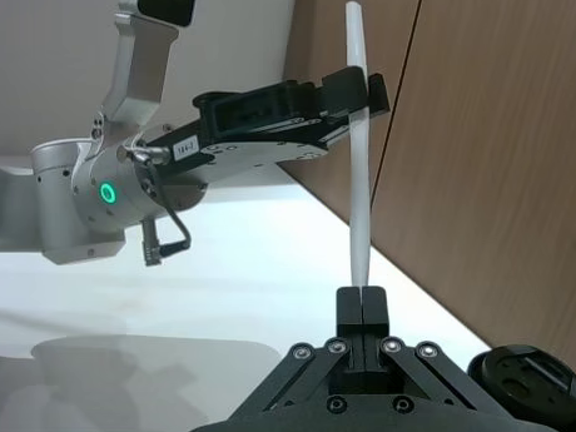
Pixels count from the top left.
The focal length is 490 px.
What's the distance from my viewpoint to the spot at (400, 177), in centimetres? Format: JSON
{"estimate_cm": 68.9}
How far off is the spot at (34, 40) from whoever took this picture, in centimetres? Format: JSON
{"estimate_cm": 80.0}
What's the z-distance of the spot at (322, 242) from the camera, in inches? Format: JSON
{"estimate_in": 28.8}
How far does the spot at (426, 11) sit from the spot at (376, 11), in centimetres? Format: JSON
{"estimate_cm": 11.0}
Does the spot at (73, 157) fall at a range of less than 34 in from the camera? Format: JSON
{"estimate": true}
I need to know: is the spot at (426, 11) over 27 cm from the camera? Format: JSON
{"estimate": true}
